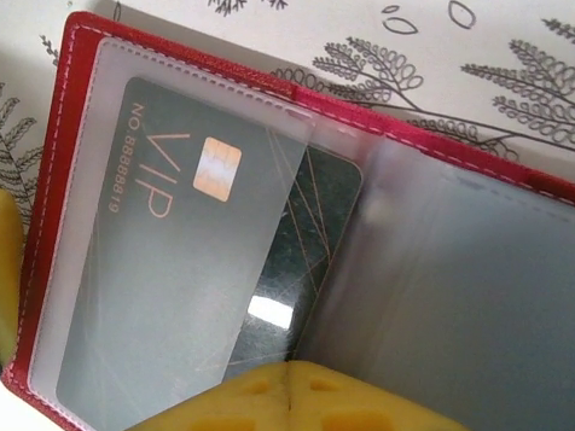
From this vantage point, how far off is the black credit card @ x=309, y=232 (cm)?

9.0 centimetres

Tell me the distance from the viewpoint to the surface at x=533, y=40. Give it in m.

0.075 metres

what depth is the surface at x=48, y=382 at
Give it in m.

0.125 metres

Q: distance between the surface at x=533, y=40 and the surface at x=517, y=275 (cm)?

3.9 centimetres

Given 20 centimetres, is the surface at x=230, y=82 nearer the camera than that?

yes

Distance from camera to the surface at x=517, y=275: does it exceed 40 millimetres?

yes

